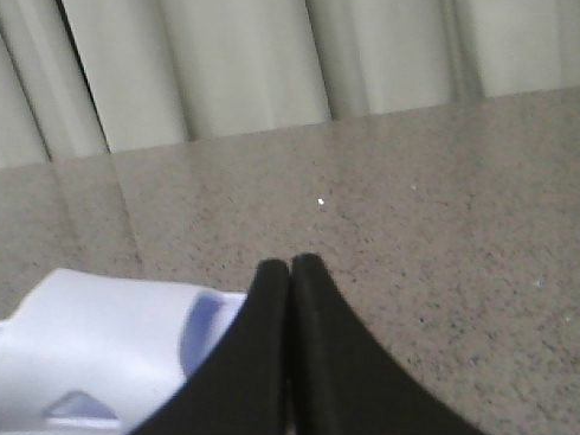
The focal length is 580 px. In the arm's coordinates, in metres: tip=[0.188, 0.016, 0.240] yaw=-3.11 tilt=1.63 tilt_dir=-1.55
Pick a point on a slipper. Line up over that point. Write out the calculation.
Slipper: at (87, 346)
Where the gripper would land: below the image
Error right in the image ≈ -0.105 m
Error up in the image ≈ 0.112 m
Image right, in the arm's axes = (cos(yaw), sin(yaw)) = (cos(-3.11), sin(-3.11)) = (-1.000, -0.032)
Image up, in the arm's axes = (-sin(yaw), cos(yaw)) = (0.032, -1.000)
Move = error right · image right + error up · image up = -0.105 · (-1.000, -0.032) + 0.112 · (0.032, -1.000) = (0.109, -0.109) m
New position = tip + move = (0.188, 0.016) + (0.109, -0.109) = (0.297, -0.093) m
Length of the move = √(0.109² + (-0.109)²) = 0.154 m
Lined up to begin with (within 0.02 m)? 0.154 ≥ 0.02, so no
